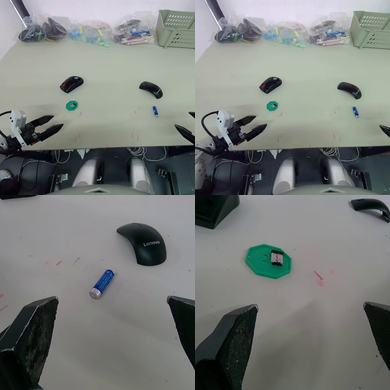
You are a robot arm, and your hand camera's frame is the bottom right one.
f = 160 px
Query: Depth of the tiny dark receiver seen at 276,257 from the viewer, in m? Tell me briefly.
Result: From the lens, the tiny dark receiver seen at 276,257 is about 0.159 m away.
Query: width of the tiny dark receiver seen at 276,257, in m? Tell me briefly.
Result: The width across the tiny dark receiver seen at 276,257 works out to 0.012 m.
